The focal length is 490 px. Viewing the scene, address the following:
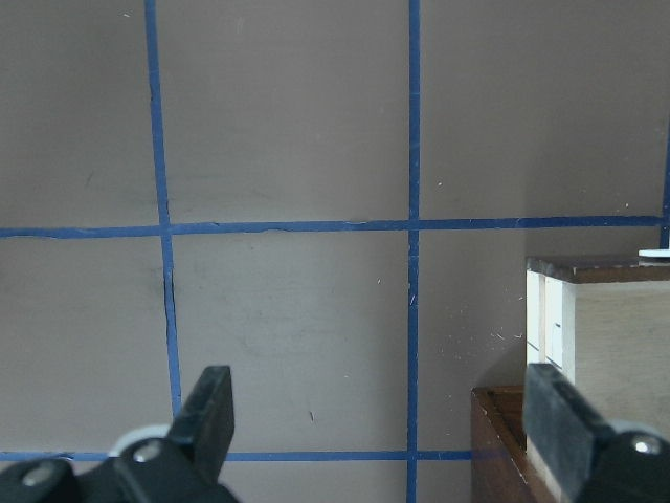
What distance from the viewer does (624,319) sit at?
35.1 cm

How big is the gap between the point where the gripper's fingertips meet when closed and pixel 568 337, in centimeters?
19.7

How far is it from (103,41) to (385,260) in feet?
1.083

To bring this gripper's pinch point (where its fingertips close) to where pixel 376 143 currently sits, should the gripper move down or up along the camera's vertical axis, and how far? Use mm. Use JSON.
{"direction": "up", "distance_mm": 139}

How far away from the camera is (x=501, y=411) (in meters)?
0.441

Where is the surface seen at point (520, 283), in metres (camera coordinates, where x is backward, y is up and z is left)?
(-0.473, -0.032, -0.172)

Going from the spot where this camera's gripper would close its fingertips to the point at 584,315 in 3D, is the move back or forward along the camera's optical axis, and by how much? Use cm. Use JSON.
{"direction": "forward", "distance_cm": 19.2}

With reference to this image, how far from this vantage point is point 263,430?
49.8 cm

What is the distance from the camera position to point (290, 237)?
470 millimetres

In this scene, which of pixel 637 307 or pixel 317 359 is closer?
pixel 637 307

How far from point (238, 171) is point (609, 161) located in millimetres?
348

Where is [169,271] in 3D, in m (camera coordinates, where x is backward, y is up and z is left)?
(-0.477, -0.021, 0.169)

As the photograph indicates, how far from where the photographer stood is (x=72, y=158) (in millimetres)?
462

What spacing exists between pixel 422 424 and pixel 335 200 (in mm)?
242

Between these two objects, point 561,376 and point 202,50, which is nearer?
point 561,376

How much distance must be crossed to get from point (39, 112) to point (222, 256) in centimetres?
21.6

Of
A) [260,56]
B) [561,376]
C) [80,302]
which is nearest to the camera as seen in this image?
[561,376]

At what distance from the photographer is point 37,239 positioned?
0.474m

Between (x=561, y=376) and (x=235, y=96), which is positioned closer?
(x=561, y=376)

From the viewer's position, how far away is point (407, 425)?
495 millimetres

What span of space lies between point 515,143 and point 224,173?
27.3cm

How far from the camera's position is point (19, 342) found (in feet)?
1.604

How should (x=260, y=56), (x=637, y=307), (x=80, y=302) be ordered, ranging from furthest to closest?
(x=80, y=302)
(x=260, y=56)
(x=637, y=307)

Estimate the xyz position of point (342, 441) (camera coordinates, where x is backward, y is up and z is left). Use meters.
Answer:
(-0.498, -0.195, 0.000)

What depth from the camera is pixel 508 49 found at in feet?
1.453

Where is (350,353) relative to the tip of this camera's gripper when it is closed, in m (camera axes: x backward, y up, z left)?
(-0.326, -0.064, 0.005)

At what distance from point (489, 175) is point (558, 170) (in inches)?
2.54
